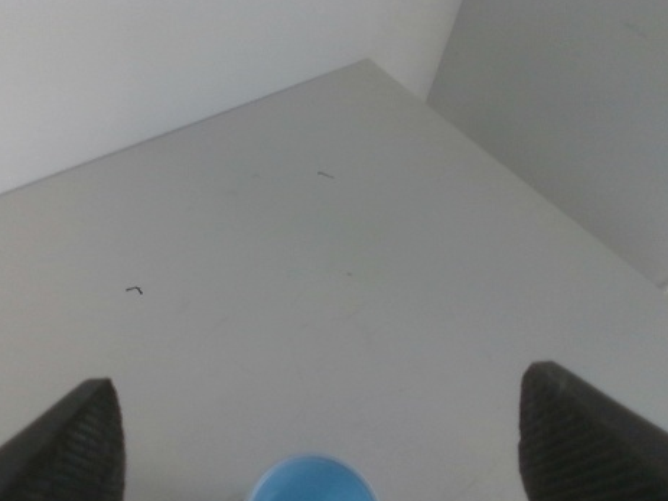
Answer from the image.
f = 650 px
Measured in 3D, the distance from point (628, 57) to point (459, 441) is 44.8 centimeters.
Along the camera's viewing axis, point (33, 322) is 45.8 centimeters out.
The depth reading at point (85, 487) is 9.8 centimeters.
